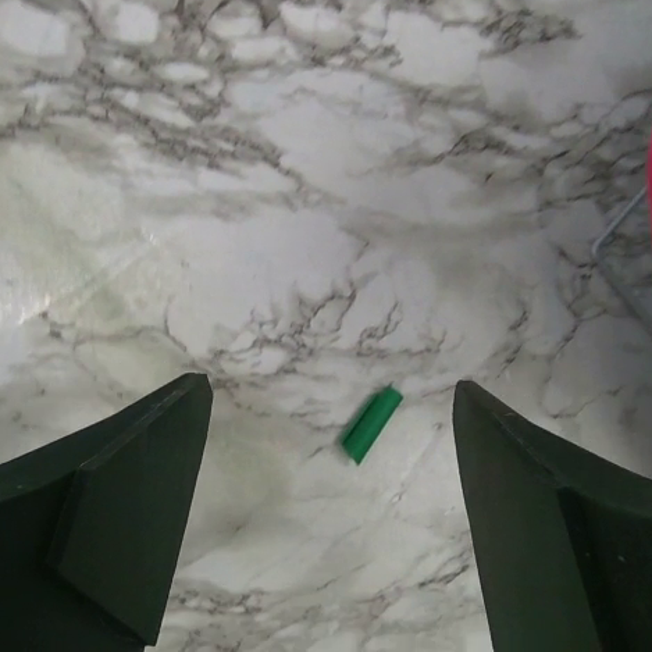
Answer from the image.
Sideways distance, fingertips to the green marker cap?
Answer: 1.6 centimeters right
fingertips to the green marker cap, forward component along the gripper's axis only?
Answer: 5.8 centimeters
